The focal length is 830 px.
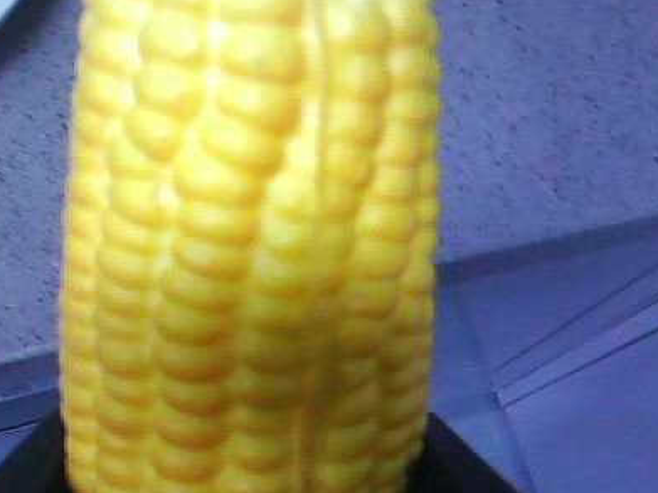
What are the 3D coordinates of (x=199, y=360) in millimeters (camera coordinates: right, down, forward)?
(-13, 12, 84)

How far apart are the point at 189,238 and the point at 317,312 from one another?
0.61 inches

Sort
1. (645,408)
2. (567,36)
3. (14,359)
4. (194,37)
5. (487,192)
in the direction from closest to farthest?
(194,37)
(14,359)
(487,192)
(567,36)
(645,408)

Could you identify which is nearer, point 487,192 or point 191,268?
point 191,268

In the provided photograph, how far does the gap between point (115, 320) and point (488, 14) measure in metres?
0.33

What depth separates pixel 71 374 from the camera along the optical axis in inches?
3.62

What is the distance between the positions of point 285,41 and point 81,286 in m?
0.03

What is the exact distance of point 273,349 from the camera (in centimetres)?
8.5

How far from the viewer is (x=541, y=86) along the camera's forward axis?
37.4cm

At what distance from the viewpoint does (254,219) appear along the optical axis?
83mm

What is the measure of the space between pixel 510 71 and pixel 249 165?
0.31 metres

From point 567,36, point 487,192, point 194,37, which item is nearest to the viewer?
point 194,37

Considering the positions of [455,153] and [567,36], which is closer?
[455,153]

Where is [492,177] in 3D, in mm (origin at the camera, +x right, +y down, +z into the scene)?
(67, -29, 354)

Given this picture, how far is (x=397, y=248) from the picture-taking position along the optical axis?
91mm

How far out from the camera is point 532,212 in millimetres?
351

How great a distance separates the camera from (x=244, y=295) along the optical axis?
3.30 inches

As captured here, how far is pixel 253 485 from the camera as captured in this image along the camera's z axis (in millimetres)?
88

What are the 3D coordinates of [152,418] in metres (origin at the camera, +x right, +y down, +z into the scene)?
(-0.019, 0.018, 0.086)

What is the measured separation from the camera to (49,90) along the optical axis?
33.7 cm

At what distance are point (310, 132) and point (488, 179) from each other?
0.914 ft

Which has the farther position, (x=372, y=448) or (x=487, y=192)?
(x=487, y=192)

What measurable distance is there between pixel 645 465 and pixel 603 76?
2.152 feet
